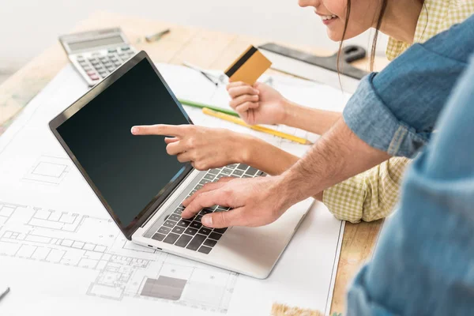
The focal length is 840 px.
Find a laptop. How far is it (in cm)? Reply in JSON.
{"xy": [158, 174], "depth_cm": 118.6}
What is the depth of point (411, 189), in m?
0.650
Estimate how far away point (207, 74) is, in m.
1.570
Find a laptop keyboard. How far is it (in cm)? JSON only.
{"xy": [193, 225], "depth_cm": 114.8}
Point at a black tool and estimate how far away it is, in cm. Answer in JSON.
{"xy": [325, 61], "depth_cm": 159.5}
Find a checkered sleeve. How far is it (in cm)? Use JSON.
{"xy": [367, 193], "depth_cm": 119.7}
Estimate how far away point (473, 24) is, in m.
0.893
